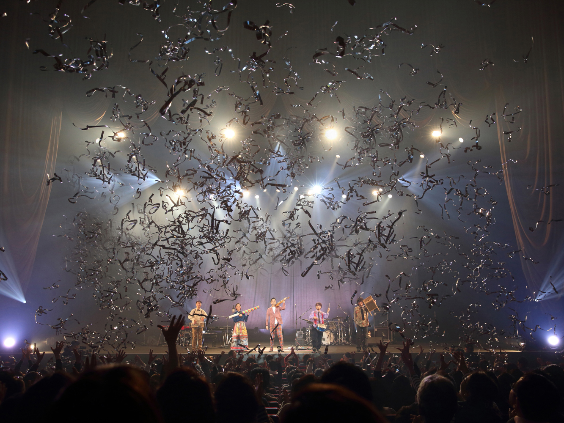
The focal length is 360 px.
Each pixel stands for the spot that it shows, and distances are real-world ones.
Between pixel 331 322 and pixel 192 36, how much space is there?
10.8 m

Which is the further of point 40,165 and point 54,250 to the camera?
point 54,250

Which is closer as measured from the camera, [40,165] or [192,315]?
[40,165]

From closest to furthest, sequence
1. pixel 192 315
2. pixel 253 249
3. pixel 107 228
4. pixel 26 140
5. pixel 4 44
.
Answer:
pixel 4 44 < pixel 26 140 < pixel 192 315 < pixel 107 228 < pixel 253 249

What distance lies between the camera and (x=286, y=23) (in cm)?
597

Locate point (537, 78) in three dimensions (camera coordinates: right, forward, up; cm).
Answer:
(484, 687, 253)

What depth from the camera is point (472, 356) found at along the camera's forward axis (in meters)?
6.71

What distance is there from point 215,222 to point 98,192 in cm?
429

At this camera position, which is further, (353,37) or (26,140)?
(26,140)

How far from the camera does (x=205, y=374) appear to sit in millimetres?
4218

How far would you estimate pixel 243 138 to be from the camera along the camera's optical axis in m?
9.99

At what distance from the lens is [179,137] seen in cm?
1002

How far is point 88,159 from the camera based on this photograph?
35.9 ft

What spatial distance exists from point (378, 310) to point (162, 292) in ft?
25.3

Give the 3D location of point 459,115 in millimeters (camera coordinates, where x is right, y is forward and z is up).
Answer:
(4170, 8522, 2264)

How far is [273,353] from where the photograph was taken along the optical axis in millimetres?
10468

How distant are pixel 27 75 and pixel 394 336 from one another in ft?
42.5

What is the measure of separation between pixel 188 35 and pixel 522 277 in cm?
1296

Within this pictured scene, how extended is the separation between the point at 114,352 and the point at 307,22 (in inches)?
368

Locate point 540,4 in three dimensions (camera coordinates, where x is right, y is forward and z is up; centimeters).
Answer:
(395, 554, 316)

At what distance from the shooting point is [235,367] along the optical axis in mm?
5266

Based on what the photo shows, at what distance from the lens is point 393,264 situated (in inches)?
604

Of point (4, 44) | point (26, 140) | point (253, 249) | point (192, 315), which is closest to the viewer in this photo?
point (4, 44)
